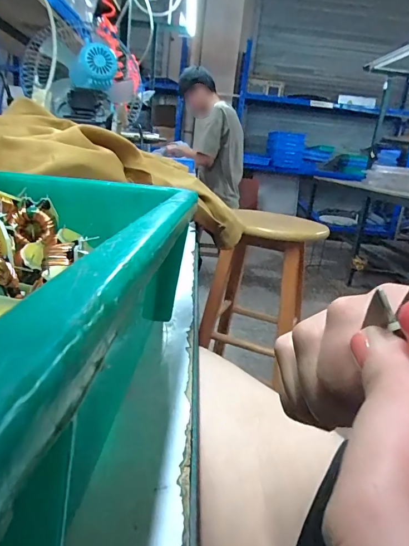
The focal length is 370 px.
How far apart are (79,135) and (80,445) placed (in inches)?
16.12

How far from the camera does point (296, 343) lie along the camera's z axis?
150 mm

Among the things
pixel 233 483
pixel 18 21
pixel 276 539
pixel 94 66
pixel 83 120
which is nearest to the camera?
pixel 276 539

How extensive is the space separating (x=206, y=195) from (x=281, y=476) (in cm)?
44.7

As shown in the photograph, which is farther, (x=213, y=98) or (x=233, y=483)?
(x=213, y=98)

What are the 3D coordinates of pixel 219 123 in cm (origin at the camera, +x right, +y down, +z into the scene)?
(9.0, -90.8, 220.9)

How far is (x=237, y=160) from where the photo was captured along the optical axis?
2420mm

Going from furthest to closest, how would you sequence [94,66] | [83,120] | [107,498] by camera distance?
[94,66] → [83,120] → [107,498]

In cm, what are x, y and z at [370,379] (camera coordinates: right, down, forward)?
(3.5, 2.2, 8.0)

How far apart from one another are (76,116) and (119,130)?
3.60 inches

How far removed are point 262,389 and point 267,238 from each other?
1.712ft

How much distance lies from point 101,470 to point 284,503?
0.186 m

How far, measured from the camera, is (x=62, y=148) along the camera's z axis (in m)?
0.403

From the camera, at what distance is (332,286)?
9.261 feet

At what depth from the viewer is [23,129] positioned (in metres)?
0.483

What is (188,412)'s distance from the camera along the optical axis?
0.155 meters

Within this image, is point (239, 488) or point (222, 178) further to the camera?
point (222, 178)

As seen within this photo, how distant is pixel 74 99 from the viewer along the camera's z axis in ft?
2.386

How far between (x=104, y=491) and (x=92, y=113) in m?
0.774

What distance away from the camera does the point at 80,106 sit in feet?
2.427

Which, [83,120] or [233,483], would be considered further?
[83,120]

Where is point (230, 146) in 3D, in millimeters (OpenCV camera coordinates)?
(159, -791, 2287)

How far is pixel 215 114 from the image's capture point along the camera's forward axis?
2246 mm
